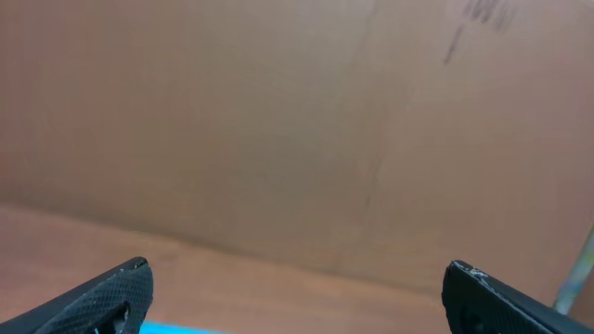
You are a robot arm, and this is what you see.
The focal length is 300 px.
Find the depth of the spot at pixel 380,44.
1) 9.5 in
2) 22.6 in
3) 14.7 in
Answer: 2)
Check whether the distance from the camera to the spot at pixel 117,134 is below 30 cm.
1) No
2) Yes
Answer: 1)
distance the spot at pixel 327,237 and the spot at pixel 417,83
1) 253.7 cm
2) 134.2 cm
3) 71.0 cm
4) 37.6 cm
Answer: 4)
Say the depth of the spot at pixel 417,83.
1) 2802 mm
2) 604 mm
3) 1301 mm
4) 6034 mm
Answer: 2)
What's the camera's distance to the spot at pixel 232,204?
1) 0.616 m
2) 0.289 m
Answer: 1)
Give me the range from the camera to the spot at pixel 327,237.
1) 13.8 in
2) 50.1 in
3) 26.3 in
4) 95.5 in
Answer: 3)
